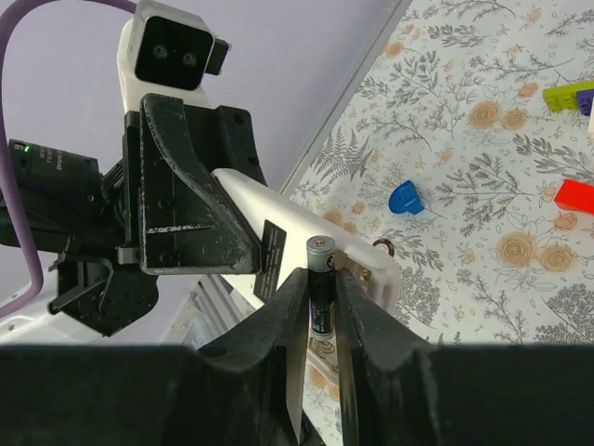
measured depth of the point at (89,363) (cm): 3
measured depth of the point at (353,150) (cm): 64
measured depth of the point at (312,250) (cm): 14
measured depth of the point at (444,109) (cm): 54
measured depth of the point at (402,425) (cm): 4
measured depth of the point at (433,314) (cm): 46
